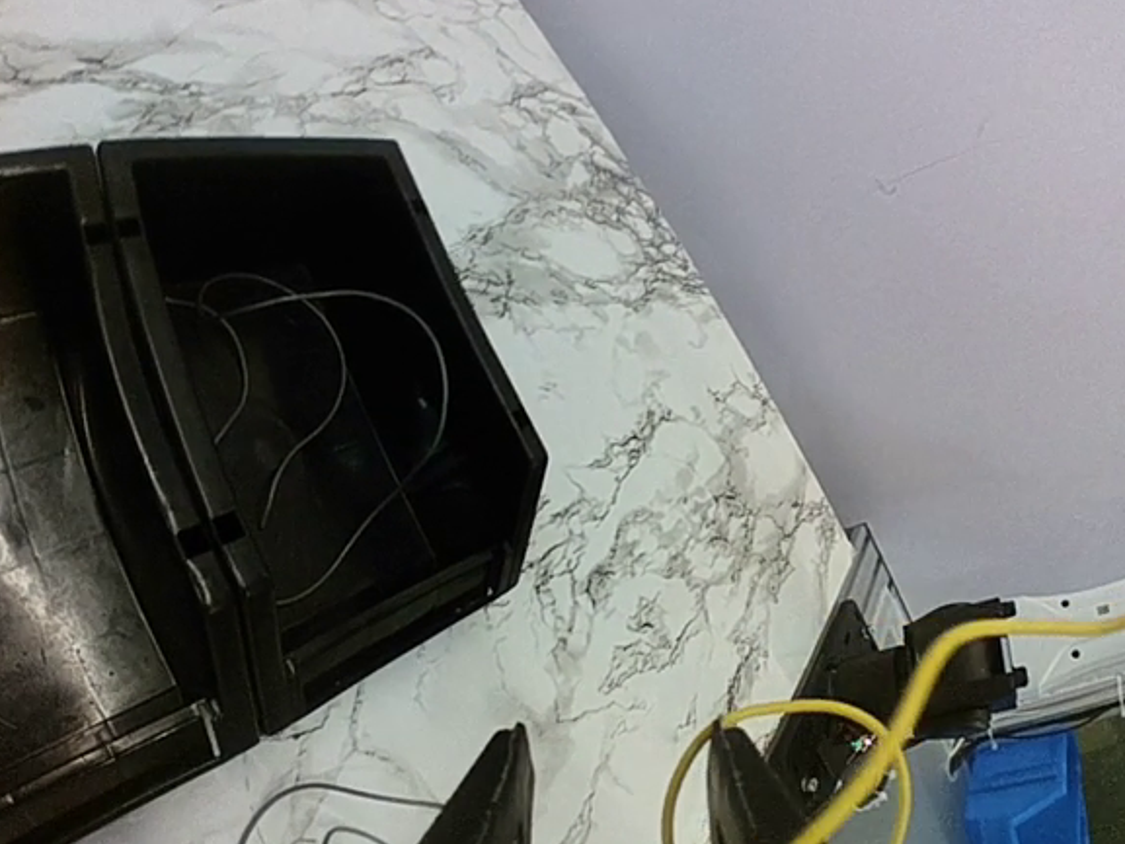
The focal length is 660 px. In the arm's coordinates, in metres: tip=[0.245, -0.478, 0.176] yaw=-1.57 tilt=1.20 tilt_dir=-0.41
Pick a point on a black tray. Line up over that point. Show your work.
Black tray: pixel (310, 217)
Where the gripper would land: (285, 757)
Gap right in the picture: about -0.054 m, after correcting for the viewing angle (in raw pixels, the point is right of the landing spot)
Gap up in the picture: about 0.192 m
Picture right, in the arm's axes = (cos(yaw), sin(yaw)) = (cos(-1.57), sin(-1.57)) = (0.001, -1.000)
Picture up, in the arm's axes = (-sin(yaw), cos(yaw)) = (1.000, 0.001)
Move = gap right * picture right + gap up * picture up = -0.054 * (0.001, -1.000) + 0.192 * (1.000, 0.001) = (0.192, 0.054) m
Goal = tip + move = (0.245, -0.478) + (0.192, 0.054) = (0.437, -0.424) m
Distance to move = sqrt(0.192^2 + 0.054^2) = 0.199 m
Already lined up (within 0.02 m)? 0.199 >= 0.02, so no
